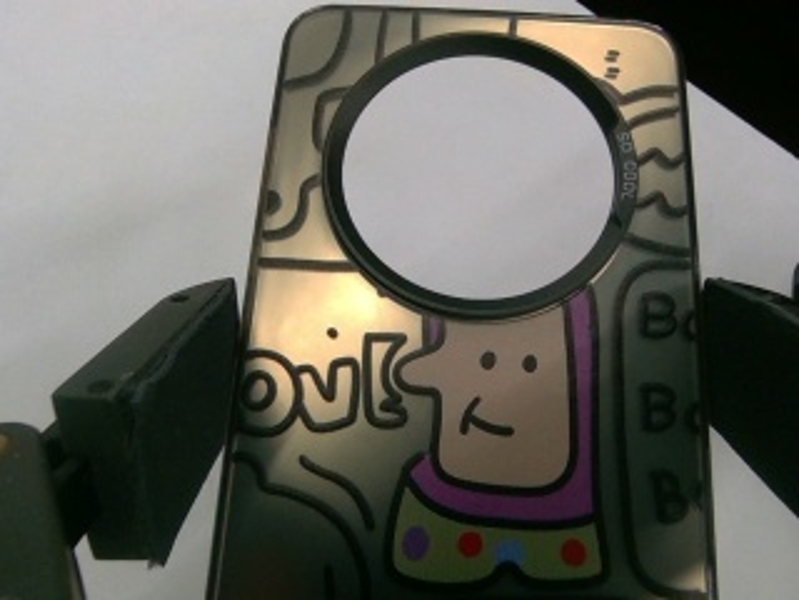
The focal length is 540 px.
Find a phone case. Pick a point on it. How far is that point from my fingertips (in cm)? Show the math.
Where the fingertips would meet: pixel (455, 336), depth ≈ 11.4 cm
Phone case: pixel (465, 451), depth ≈ 8.1 cm
Ahead = object depth − fingertip depth = 8.1 − 11.4 = -3.3 cm
Right of the fingertips ≈ -0.1 cm
Down from the fingertips ≈ 1.5 cm
Straight-line distance = √(ahead² + right² + down²) = √((-3.3)² + (-0.1)² + 1.5²) = 3.6 cm
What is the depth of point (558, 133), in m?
0.30
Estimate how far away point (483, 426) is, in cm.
8.2
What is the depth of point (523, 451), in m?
0.08
